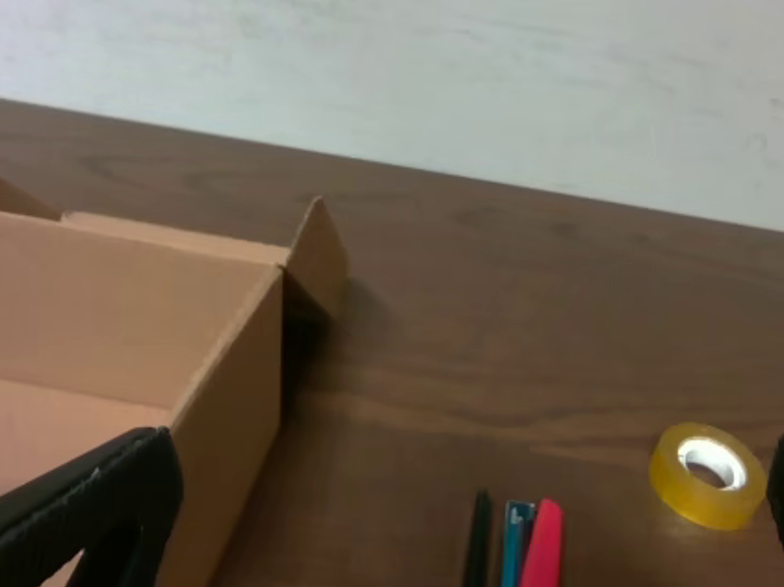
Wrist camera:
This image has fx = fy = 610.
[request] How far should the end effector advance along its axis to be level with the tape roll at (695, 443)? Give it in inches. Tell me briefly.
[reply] 7.2 inches in the pointing direction.
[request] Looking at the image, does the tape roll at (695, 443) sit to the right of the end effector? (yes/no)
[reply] yes
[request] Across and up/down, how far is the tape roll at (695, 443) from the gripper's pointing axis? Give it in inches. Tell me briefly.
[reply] It's 4.9 inches to the right and 6.3 inches down.
